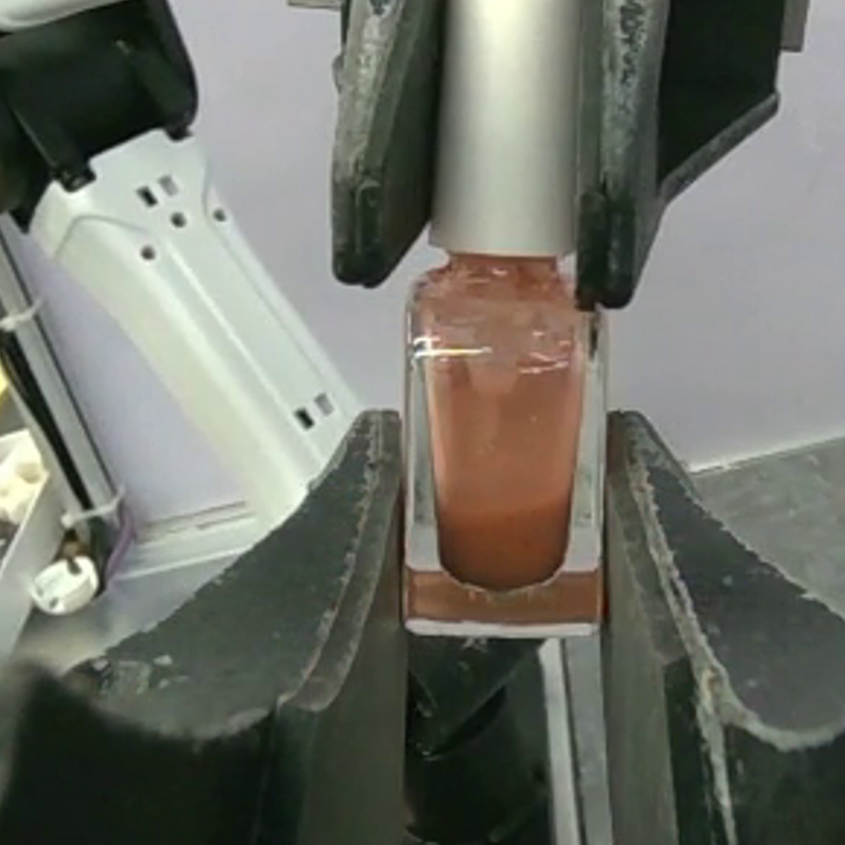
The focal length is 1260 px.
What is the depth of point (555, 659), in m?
0.646
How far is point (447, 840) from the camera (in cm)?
52.5
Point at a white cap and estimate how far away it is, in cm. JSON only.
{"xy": [502, 199], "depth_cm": 12.6}
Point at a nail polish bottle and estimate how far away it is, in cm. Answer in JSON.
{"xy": [502, 339], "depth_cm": 12.1}
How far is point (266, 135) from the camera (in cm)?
75.1
